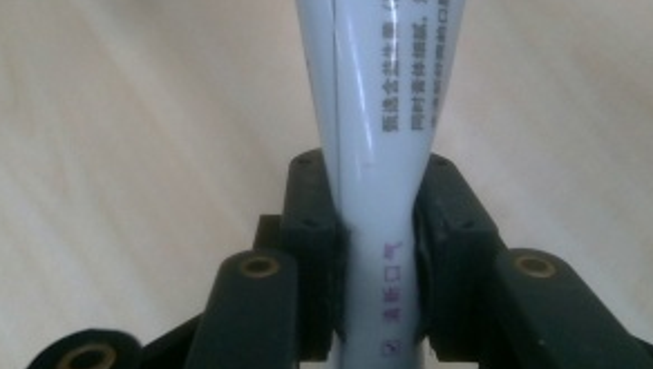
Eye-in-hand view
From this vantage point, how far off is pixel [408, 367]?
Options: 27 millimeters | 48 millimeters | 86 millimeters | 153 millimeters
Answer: 86 millimeters
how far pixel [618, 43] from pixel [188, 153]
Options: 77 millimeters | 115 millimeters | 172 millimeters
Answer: 172 millimeters
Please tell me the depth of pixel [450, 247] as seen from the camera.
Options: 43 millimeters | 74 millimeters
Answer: 74 millimeters
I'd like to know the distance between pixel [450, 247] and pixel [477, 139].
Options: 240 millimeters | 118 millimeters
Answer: 118 millimeters
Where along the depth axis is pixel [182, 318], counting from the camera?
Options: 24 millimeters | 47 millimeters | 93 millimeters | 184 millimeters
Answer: 184 millimeters
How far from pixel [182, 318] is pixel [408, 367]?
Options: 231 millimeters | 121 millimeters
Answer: 121 millimeters
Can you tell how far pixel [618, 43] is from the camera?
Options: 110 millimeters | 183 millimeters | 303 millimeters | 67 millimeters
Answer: 183 millimeters
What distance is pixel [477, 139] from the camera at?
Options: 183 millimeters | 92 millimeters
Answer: 183 millimeters
